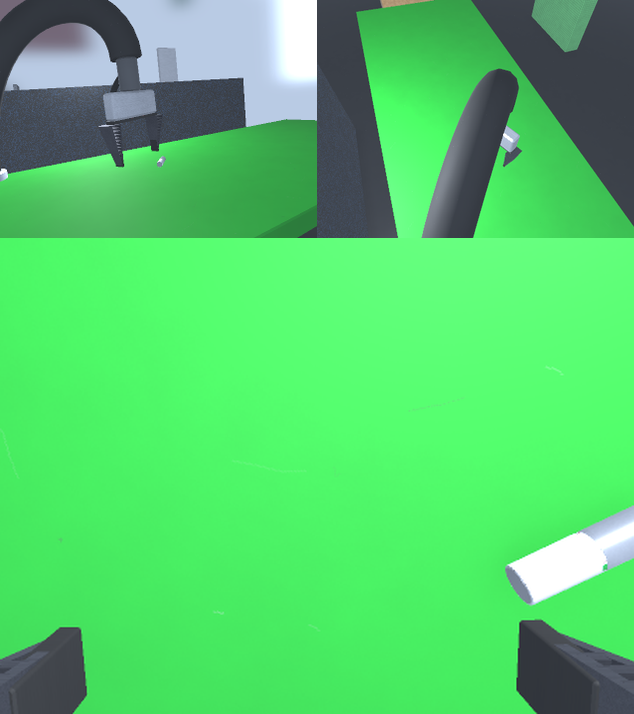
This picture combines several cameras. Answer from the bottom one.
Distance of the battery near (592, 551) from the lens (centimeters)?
around 14.7 centimeters
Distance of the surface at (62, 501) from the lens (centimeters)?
around 14.4 centimeters
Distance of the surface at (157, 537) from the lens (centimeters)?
around 14.8 centimeters
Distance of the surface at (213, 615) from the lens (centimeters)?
around 15.2 centimeters
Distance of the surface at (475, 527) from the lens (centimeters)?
around 15.7 centimeters
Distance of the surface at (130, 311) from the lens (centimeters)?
around 14.0 centimeters
